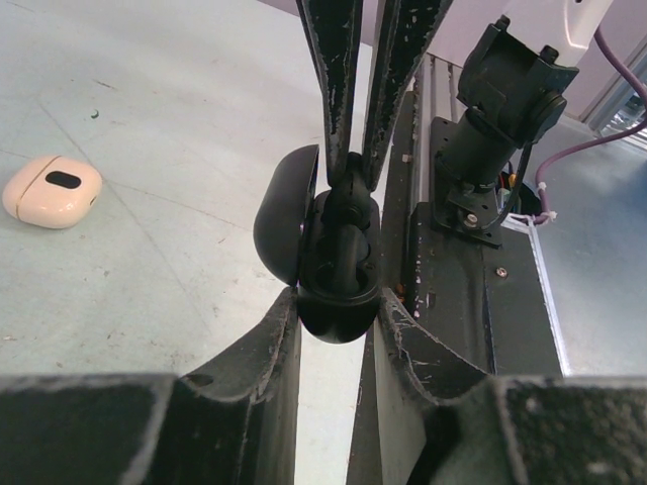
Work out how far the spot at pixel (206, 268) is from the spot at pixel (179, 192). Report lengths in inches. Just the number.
3
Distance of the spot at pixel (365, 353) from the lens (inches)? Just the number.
11
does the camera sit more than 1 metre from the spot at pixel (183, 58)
no
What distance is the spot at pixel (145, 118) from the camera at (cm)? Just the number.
38
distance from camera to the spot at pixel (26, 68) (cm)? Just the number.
38
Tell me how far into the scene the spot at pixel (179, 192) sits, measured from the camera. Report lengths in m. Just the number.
0.33
